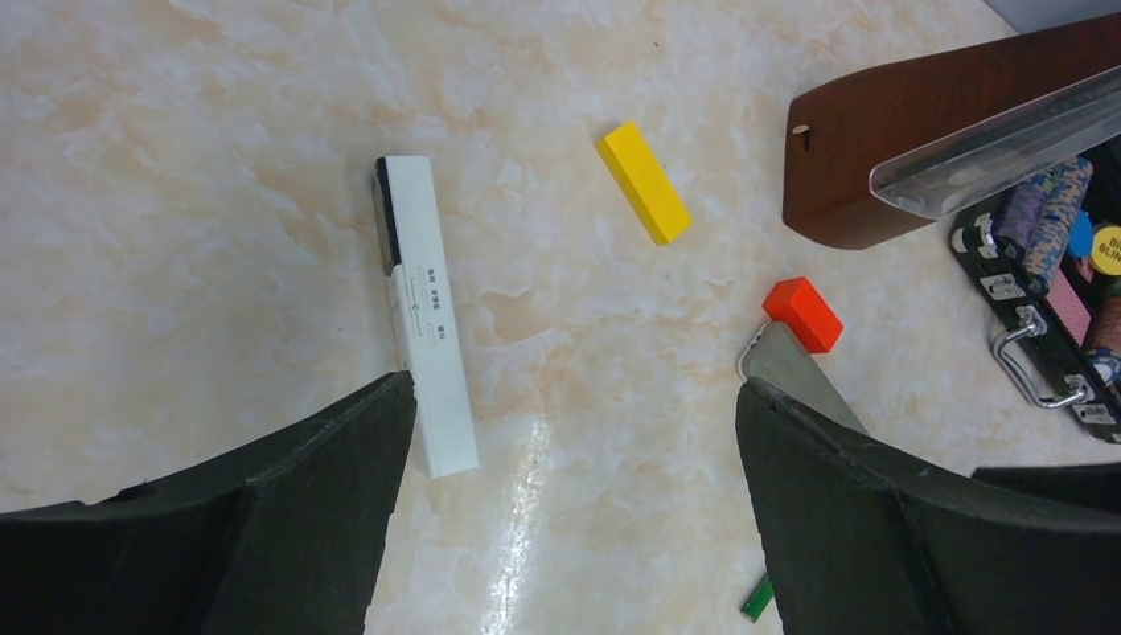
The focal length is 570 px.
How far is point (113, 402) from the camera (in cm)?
23.4
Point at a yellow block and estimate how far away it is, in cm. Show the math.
Pixel: (624, 151)
Edges: (613, 132), (676, 236)
Span in the image = √((676 − 613)² + (236 − 132)²) = 122 px
Real span ≈ 7.4 cm
Distance from the camera = focal length × real span / span in the image = 570 × 7.4 / 122 = 34.6 cm
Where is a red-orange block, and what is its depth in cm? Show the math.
Pixel: (796, 304)
Edges: (775, 285), (833, 343)
Span in the image = √((833 − 775)² + (343 − 285)²) = 82 px
Real span ≈ 5.6 cm
Distance from the camera = focal length × real span / span in the image = 570 × 5.6 / 82 = 38.9 cm
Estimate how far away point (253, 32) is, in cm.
27.1
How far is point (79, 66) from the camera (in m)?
0.24
